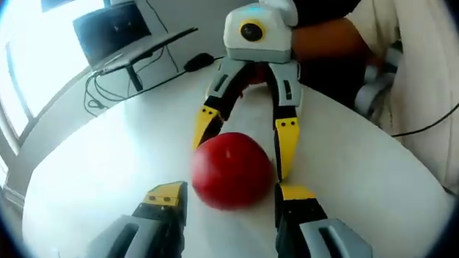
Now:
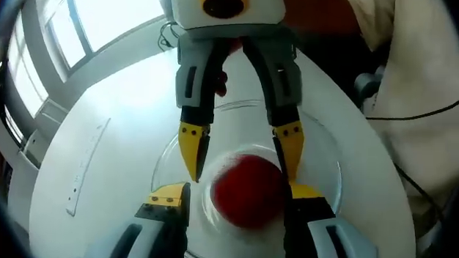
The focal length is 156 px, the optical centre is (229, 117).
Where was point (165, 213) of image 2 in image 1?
on the gripper
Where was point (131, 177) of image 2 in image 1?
out of view
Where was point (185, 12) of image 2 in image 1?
moved
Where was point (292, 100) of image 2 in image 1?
moved
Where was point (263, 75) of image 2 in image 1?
moved
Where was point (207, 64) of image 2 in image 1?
moved
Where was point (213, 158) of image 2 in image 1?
out of view
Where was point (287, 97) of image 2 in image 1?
moved
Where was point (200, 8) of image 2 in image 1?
moved
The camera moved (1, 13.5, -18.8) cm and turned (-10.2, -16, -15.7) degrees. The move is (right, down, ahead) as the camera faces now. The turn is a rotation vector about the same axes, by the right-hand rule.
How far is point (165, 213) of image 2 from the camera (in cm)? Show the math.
In image 1: it moves with the camera, so can't triangulate
Depth by eye ≈ 6.0 cm
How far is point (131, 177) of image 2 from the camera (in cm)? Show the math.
In image 1: out of view, so can't triangulate
Depth by eye ≈ 20.2 cm
